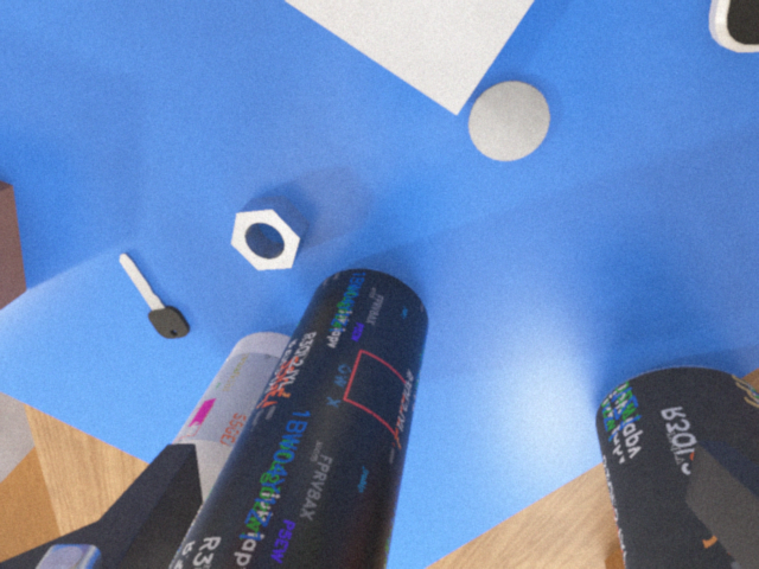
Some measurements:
How far to the side of the end effector does the coin at pixel 509,120 lie? Right: 2.9 cm
So is the can at pixel 323,438 left of the fingers, or right of them? Left
is it lined up with the nut at pixel 263,245 within 3 cm or not No
my fingertips and the key at pixel 159,312: how far apart? About 19.2 cm
How much distance separates the camera from the can at pixel 323,438? About 13.1 cm
What's the forward offset of the nut at pixel 263,245 from the fingertips along the tool axis? About 11.7 cm
